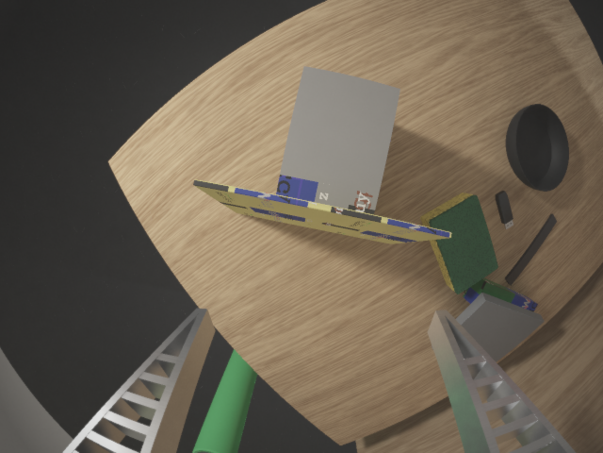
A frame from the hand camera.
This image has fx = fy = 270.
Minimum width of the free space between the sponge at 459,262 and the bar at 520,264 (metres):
0.05
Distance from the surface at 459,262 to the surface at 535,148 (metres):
0.20
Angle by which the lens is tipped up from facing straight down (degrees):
12
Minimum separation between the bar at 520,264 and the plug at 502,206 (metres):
0.06
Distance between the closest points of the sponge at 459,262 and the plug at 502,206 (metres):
0.04
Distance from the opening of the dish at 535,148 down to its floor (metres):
0.03
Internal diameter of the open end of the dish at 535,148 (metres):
0.11
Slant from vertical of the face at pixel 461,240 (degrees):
90
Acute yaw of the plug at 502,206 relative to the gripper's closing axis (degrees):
63
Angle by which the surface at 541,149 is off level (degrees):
0
